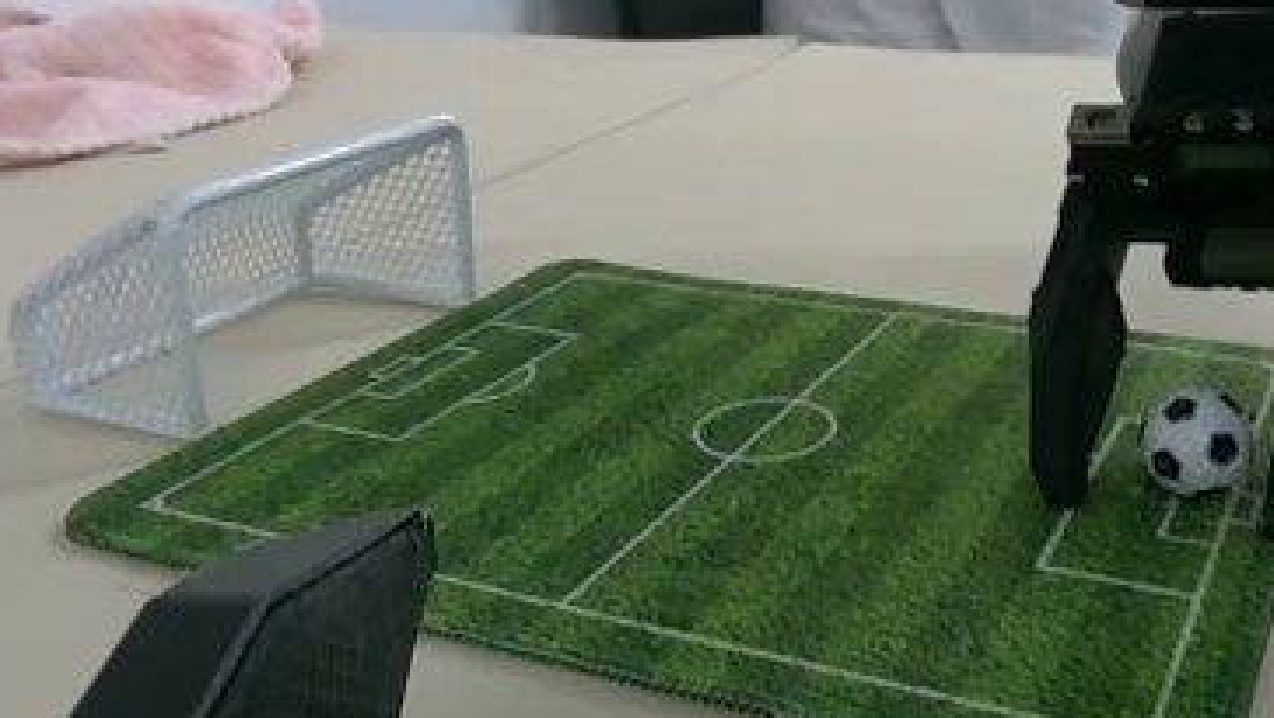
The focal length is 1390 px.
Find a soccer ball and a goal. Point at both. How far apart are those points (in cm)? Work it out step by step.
Soccer ball: at (1202, 432), depth ≈ 27.3 cm
Goal: at (393, 222), depth ≈ 41.2 cm
Gap in the image plane ≈ 21.2 cm
Depth gap = 41.2 − 27.3 = 13.9 cm
Straight-line distance = √(gap in the image plane² + depth gap²) = √(21.2² + 13.9²) = 25.4 cm
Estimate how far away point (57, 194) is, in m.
0.552
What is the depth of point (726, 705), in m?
0.222
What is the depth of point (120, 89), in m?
0.634
